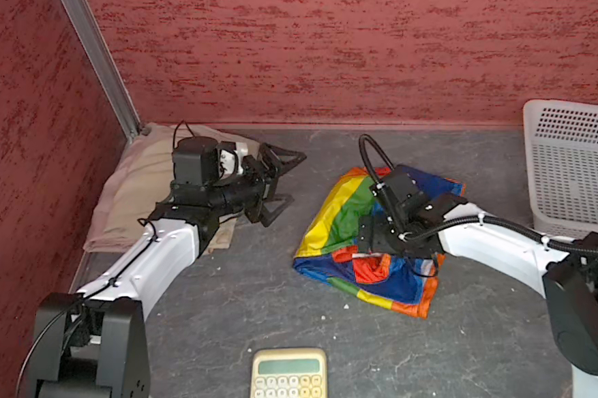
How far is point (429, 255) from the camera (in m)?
0.888
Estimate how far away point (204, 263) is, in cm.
100.0
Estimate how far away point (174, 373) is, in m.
0.858
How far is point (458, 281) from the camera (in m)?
0.978
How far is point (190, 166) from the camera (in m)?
0.691
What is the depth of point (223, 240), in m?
1.006
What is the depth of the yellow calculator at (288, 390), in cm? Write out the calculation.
Endpoints: (249, 390), (327, 390)
True size: about 12.9 cm
Size in pixels = 327 - 249 = 78 px
Focal length: about 490 px
Distance = focal length * true size / size in pixels = 490 * 12.9 / 78 = 81.0 cm
